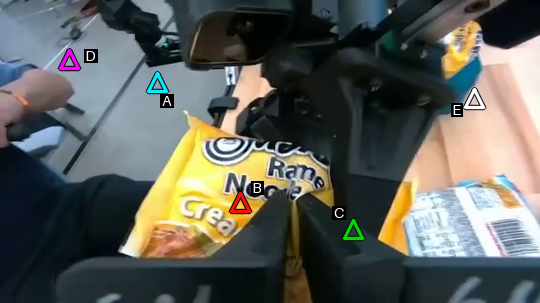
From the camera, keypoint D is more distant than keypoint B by 3.14 m.
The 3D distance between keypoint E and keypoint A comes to 2.33 m.
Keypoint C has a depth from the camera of 0.07 m.
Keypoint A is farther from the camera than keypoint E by 1.93 m.
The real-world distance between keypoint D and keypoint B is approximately 4.09 m.
